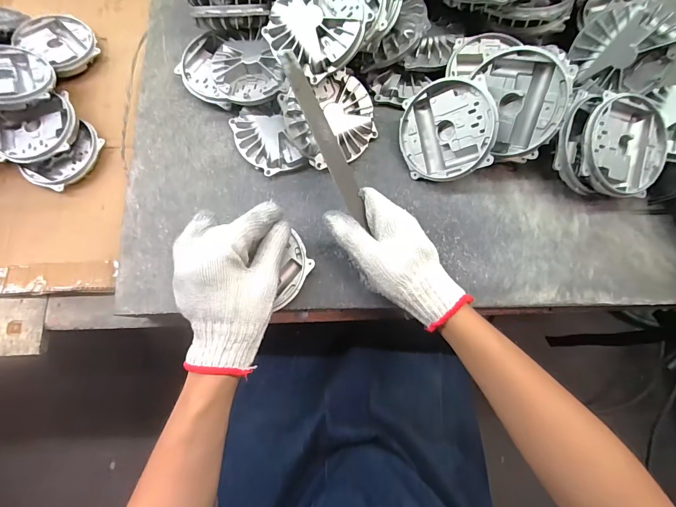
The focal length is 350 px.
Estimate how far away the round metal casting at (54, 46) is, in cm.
54.9
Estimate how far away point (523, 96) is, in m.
0.374
